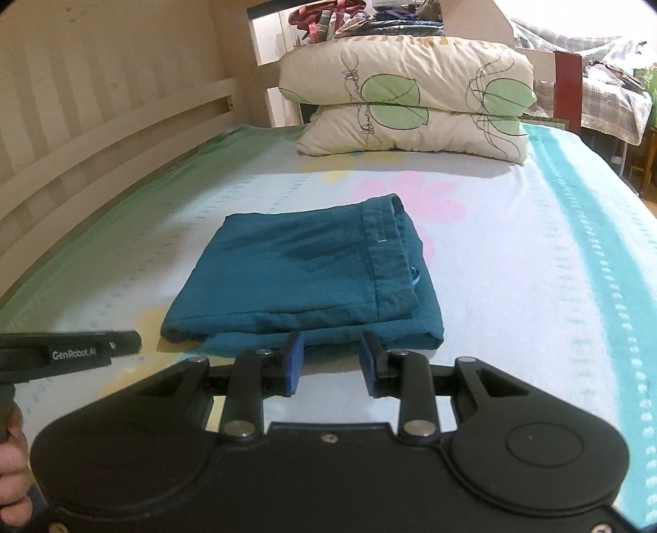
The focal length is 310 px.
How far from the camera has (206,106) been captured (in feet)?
3.145

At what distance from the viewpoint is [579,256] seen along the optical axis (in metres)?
0.307

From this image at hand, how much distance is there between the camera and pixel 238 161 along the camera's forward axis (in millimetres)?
831

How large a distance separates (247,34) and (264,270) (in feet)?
3.748

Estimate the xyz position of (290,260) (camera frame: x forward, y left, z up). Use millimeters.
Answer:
(365, 49, 18)

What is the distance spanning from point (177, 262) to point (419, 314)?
1.260 feet

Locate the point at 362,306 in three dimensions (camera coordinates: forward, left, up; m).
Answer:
(0.282, -0.029, -0.029)

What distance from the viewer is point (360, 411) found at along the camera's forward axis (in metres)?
0.230

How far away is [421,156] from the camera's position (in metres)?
0.626

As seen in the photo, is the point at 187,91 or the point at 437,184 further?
the point at 187,91

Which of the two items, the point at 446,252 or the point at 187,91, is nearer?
the point at 446,252

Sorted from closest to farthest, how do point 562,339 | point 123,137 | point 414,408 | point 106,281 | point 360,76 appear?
point 414,408 → point 562,339 → point 106,281 → point 360,76 → point 123,137

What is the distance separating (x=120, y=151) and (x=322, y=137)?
0.600 metres

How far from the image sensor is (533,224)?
0.377m

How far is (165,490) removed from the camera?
0.036 m

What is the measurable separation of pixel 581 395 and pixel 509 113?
55.6 centimetres

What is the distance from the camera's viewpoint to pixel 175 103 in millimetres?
809
